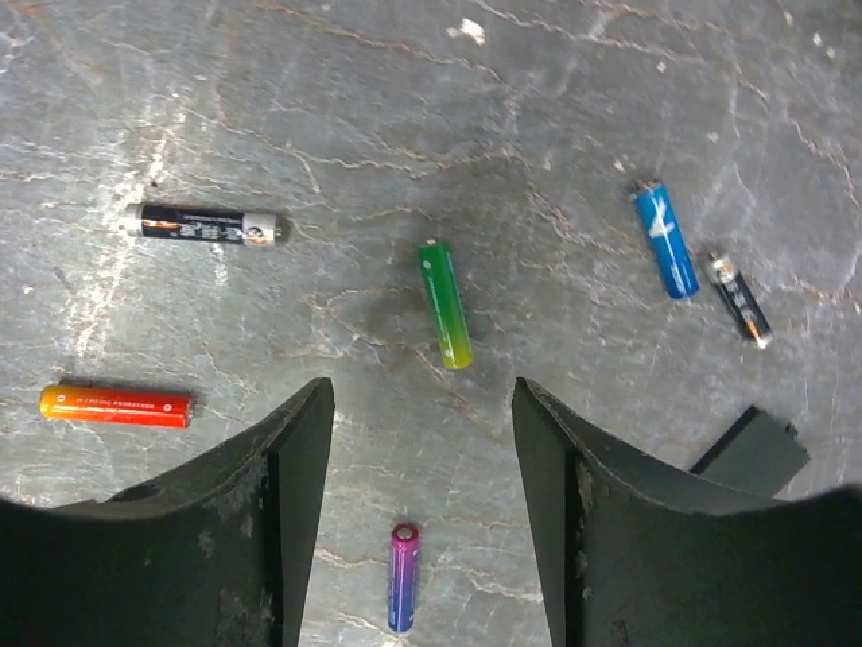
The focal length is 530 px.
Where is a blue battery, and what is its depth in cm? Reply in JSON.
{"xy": [651, 196], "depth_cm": 17.0}
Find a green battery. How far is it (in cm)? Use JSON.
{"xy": [435, 255], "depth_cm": 16.6}
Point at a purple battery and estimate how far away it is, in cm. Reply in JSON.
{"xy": [406, 533], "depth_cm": 19.8}
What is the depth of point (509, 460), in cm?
20.1
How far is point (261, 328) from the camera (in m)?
0.173
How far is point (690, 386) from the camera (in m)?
0.205
